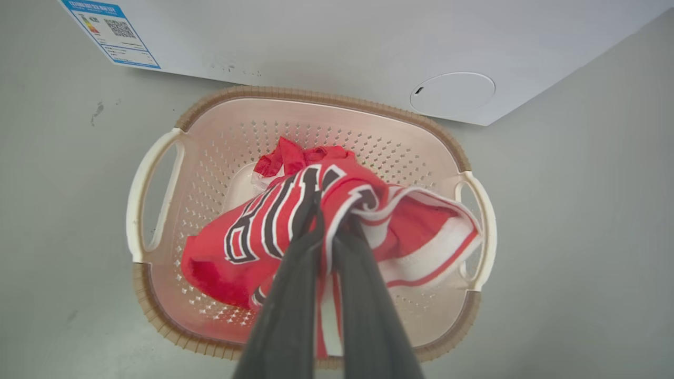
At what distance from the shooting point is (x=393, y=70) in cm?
33.4

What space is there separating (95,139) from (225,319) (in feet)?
1.13

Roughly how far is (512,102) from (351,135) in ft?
0.83

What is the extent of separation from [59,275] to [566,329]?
75.1 centimetres

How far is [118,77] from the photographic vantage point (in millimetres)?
393

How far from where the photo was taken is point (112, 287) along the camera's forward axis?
33.2cm

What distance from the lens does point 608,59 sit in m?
0.60

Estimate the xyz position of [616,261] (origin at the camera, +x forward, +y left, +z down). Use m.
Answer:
(0.448, -0.514, 0.143)

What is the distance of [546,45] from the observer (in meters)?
0.27

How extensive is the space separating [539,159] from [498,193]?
126 millimetres

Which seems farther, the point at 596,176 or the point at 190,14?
the point at 596,176

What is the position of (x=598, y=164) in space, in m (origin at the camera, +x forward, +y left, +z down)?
(0.504, -0.532, -0.039)

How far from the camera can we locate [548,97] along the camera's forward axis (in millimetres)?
529

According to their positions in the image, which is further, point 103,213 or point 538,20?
point 103,213

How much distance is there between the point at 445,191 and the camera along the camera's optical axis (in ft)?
0.96

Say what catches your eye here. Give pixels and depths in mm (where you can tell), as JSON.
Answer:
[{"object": "basket", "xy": [321, 98], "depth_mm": 269}, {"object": "red clothes", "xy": [247, 237]}]

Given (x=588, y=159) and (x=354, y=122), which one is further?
(x=588, y=159)

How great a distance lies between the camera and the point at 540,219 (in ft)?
1.47
